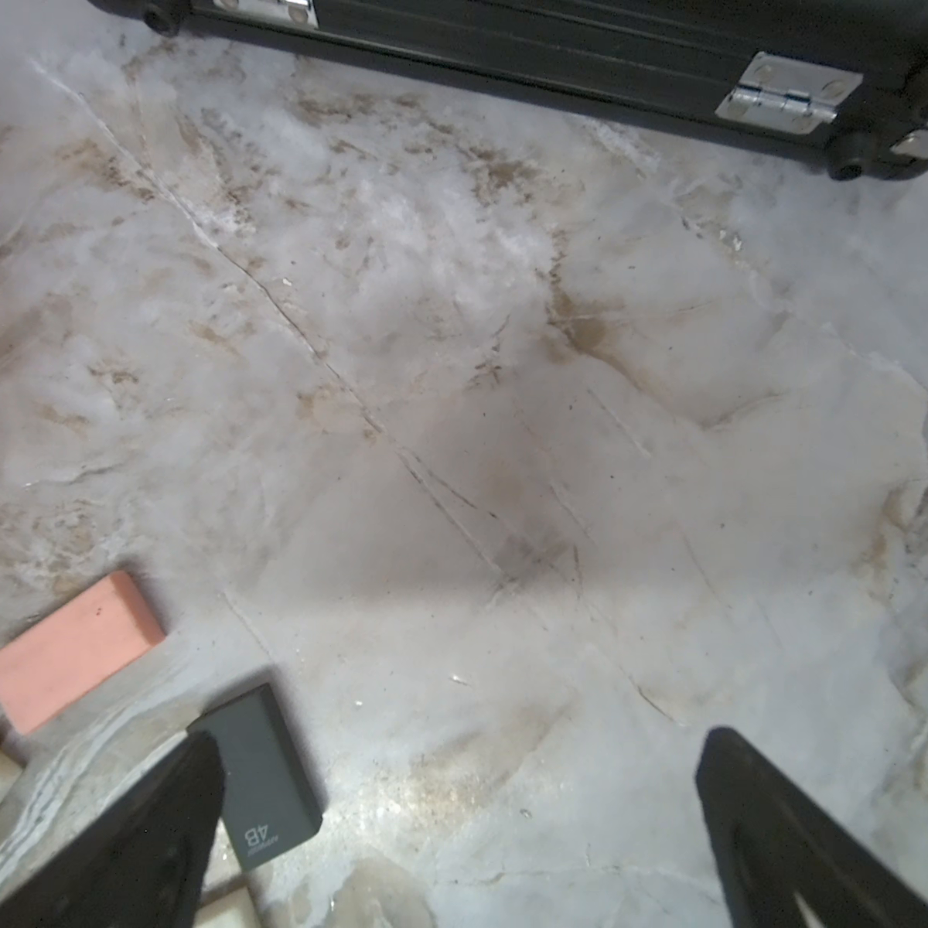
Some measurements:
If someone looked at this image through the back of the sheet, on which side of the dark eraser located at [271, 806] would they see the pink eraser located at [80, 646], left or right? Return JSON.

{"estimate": "right"}

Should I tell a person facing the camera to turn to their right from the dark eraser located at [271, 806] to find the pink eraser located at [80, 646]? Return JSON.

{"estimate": "yes"}

